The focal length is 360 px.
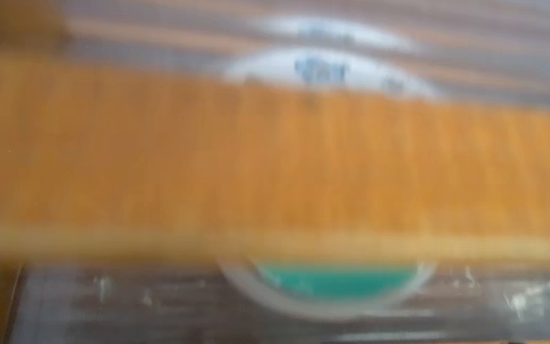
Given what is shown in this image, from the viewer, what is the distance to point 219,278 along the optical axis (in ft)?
0.61

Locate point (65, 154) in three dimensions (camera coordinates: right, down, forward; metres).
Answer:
(-0.020, -0.002, 0.038)

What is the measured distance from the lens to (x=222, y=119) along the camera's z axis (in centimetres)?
4.1

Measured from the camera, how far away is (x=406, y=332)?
184 mm

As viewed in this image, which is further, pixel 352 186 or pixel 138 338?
pixel 138 338

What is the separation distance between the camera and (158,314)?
179mm

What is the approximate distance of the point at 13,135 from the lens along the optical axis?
0.04m

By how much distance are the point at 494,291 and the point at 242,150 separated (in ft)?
0.69

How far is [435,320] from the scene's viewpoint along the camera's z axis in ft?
0.61

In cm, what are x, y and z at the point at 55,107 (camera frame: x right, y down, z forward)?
(-2.2, -0.6, 4.0)

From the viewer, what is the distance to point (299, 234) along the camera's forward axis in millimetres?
37

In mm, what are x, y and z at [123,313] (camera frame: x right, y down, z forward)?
(-69, 61, 179)

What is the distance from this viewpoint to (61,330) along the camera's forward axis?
175 millimetres

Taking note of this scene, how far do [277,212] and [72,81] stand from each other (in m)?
0.03

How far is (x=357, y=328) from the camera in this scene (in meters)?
0.18

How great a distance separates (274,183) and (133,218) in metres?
0.01

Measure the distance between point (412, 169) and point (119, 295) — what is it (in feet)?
0.57

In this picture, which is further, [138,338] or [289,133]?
[138,338]
